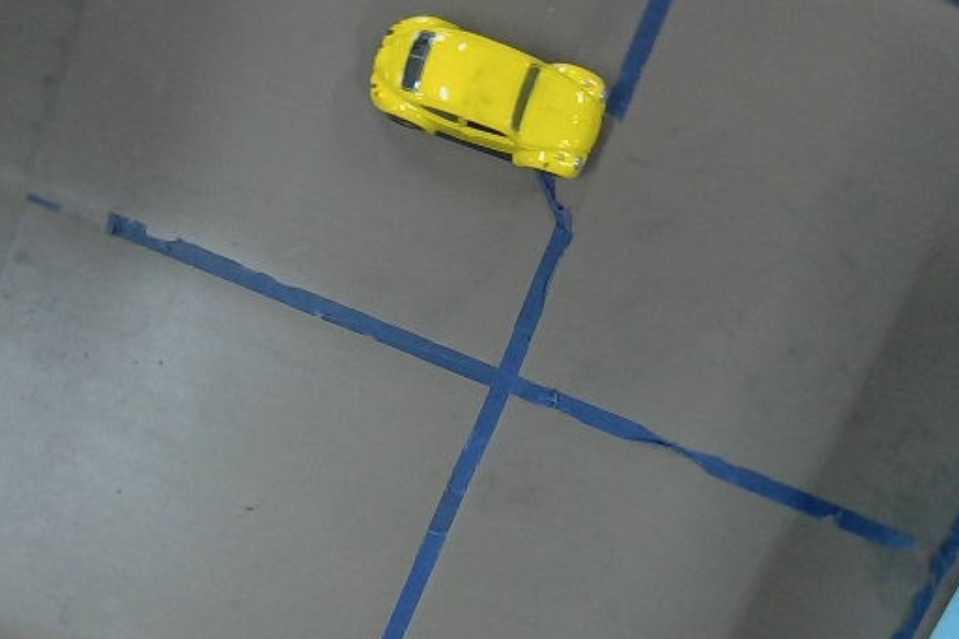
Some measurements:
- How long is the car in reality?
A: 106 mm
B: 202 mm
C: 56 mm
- A: 106 mm
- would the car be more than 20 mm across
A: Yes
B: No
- A: Yes
